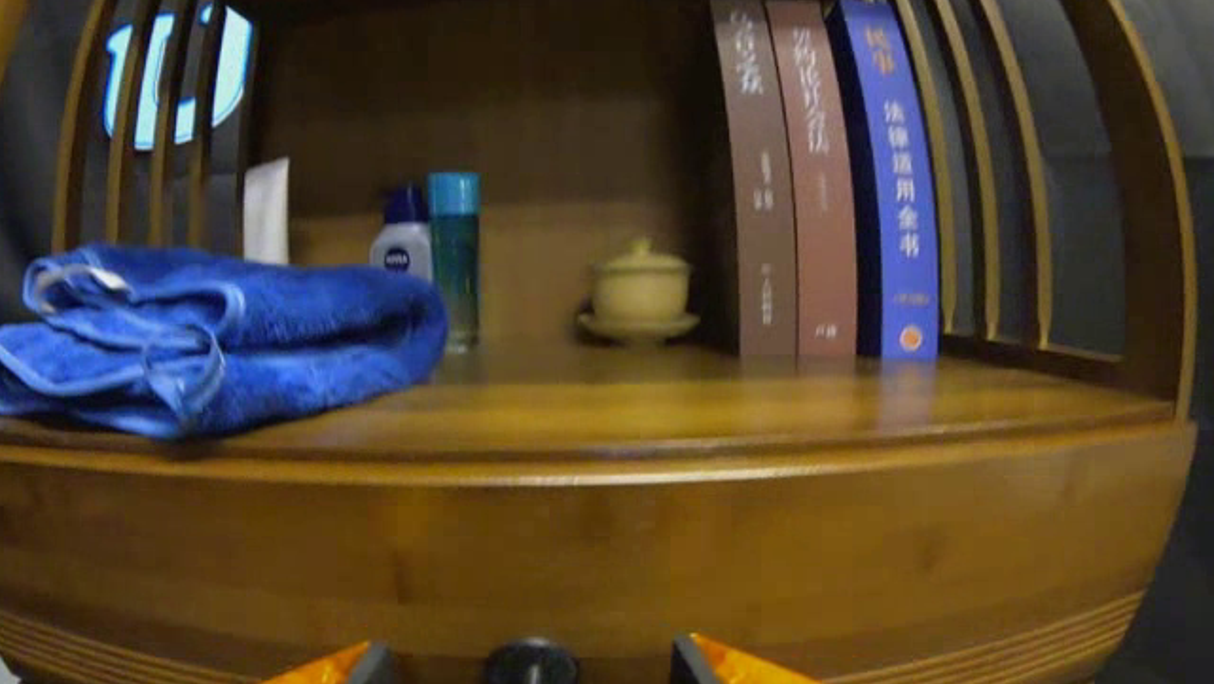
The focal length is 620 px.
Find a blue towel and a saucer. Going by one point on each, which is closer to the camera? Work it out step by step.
Blue towel: pixel (186, 343), depth ~ 18.9 cm
Saucer: pixel (641, 334), depth ~ 41.4 cm
Compare the depths: 18.9 < 41.4
Closer to the camera: blue towel
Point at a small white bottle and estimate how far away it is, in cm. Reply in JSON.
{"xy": [406, 249], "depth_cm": 44.4}
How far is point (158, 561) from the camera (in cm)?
16.4
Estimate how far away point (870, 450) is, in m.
0.157
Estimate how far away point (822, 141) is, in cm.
31.3
